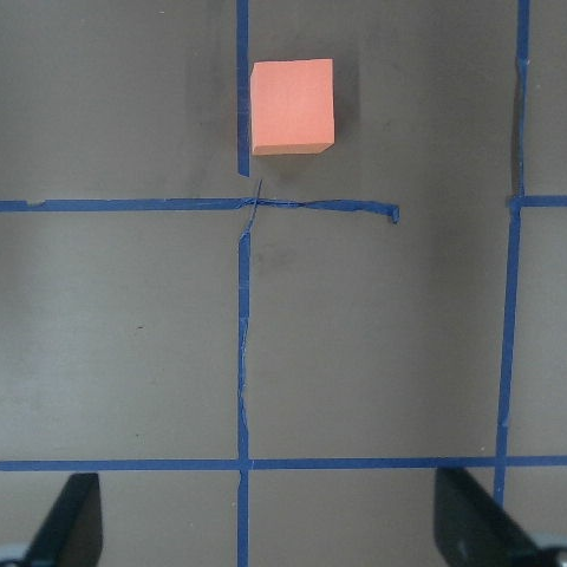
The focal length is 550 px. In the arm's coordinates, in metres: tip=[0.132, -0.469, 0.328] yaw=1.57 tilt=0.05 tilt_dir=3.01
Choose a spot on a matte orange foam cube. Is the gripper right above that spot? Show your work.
Matte orange foam cube: at (289, 91)
Where the gripper would land: (237, 330)
Gap right in the image: about 0.042 m
Gap up in the image: about 0.188 m
Image right, in the arm's axes = (cos(yaw), sin(yaw)) = (cos(1.57), sin(1.57)) = (0.001, 1.000)
Image up, in the arm's axes = (-sin(yaw), cos(yaw)) = (-1.000, 0.001)
Move = gap right * image right + gap up * image up = 0.042 * (0.001, 1.000) + 0.188 * (-1.000, 0.001) = (-0.188, 0.042) m
Target = tip + move = (0.132, -0.469) + (-0.188, 0.042) = (-0.056, -0.427) m
Length of the move = sqrt((-0.188)^2 + 0.042^2) = 0.193 m
Lined up (within 0.02 m)? 0.193 >= 0.02, so no
